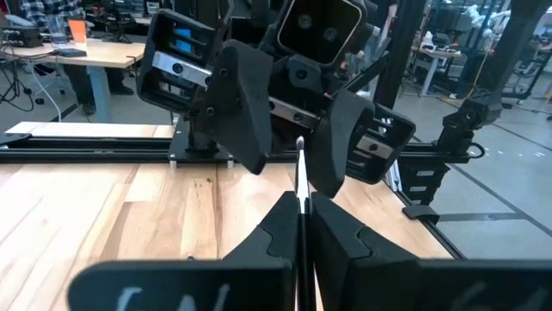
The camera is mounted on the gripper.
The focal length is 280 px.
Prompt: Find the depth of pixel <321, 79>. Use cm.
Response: 19.0 centimeters

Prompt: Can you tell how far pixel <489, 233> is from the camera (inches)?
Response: 71.0 inches

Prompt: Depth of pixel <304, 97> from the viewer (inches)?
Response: 7.3 inches

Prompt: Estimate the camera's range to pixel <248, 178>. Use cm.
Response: 52.2 centimeters

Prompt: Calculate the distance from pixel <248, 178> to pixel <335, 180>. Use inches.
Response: 16.2 inches

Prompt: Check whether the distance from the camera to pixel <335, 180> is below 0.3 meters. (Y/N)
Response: Y

